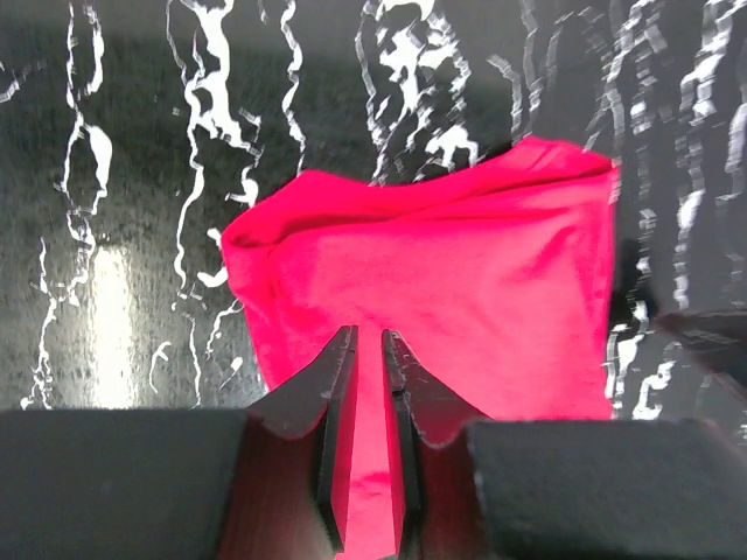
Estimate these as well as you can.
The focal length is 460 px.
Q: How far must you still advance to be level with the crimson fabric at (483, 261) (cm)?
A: about 9.0 centimeters
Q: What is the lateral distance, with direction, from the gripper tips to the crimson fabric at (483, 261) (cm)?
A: 6.1 centimeters right
